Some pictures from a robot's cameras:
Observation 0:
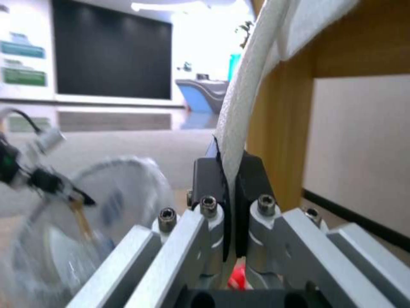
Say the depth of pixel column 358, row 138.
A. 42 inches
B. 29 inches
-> A.
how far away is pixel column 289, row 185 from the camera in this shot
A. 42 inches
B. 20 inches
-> A.
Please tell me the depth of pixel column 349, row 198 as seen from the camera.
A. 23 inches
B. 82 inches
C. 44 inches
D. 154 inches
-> C.
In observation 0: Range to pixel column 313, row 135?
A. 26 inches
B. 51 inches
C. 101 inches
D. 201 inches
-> B.
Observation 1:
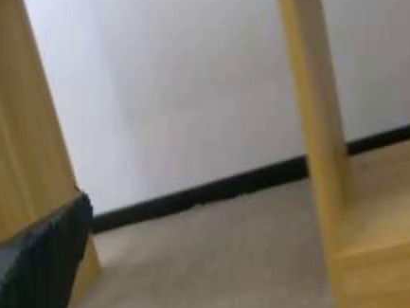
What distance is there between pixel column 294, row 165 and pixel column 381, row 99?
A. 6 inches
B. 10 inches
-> B.
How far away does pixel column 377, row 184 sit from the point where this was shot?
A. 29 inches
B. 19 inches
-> A.
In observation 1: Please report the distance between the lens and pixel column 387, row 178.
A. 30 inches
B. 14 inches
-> A.
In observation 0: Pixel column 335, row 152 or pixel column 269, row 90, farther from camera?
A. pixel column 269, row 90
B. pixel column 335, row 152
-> B.
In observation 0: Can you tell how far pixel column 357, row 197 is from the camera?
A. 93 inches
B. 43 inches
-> B.
